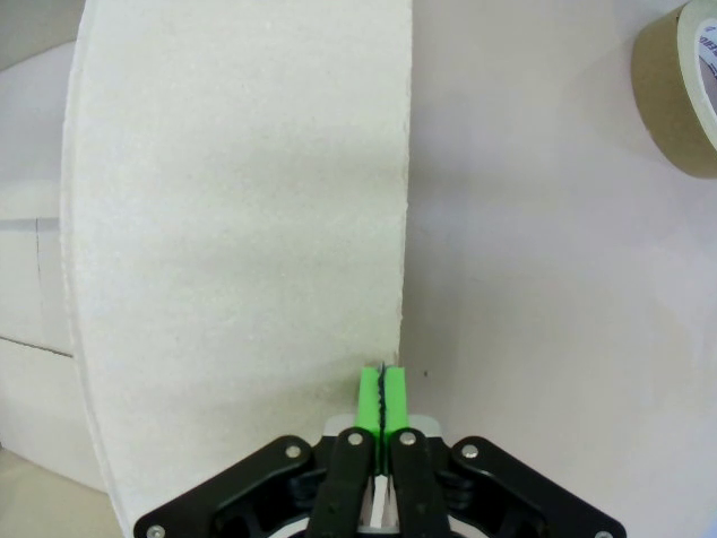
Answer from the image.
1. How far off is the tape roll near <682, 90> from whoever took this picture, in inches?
5.6
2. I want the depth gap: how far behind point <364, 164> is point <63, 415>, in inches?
4.4
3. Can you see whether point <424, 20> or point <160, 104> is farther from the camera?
point <424, 20>
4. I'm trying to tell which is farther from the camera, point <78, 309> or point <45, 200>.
point <45, 200>
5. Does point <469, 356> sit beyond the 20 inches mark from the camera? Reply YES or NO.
NO
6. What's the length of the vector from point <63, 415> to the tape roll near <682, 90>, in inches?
17.8
